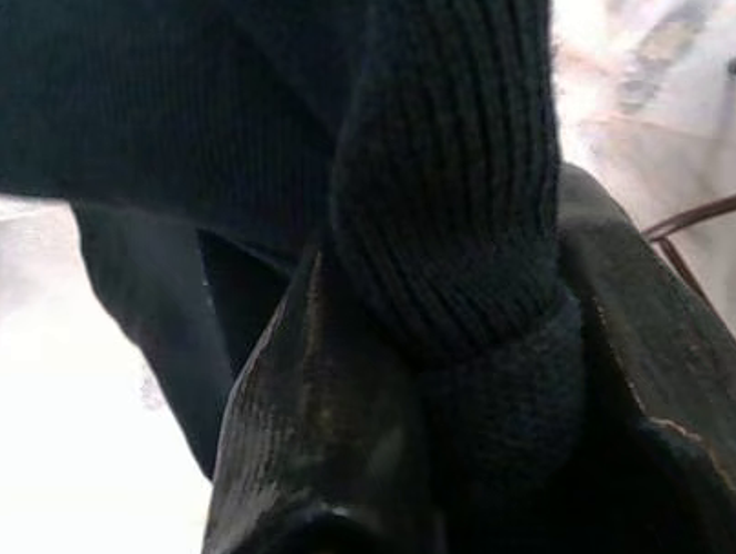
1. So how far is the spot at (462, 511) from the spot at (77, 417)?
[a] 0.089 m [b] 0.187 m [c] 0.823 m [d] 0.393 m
c
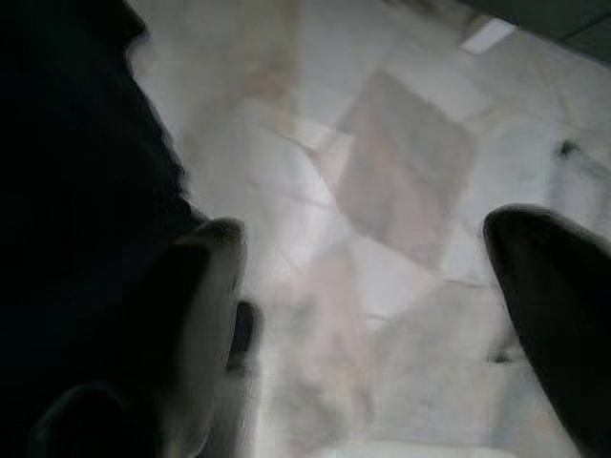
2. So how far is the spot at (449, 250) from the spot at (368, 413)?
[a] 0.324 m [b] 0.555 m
a
